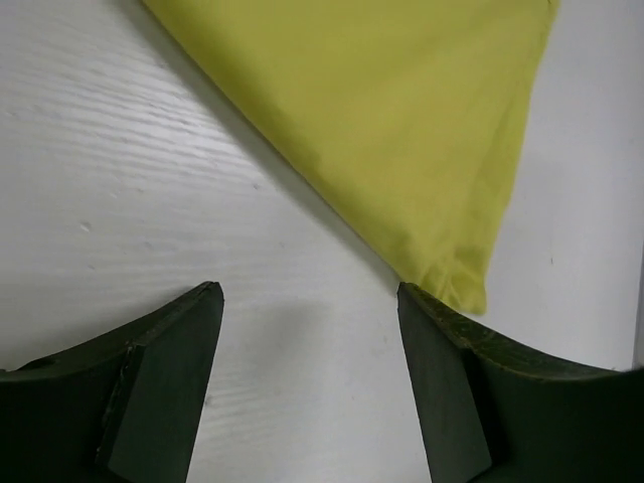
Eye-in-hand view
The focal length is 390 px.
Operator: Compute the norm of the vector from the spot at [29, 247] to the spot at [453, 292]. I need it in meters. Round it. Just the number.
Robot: 0.19
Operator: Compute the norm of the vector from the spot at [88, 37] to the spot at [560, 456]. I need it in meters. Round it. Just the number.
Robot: 0.17
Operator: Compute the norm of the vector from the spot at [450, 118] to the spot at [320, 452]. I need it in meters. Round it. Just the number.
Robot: 0.18
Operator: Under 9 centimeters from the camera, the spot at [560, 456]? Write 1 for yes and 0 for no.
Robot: 1
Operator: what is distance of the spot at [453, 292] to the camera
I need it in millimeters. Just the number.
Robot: 217
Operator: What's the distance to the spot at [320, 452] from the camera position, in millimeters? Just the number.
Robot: 194
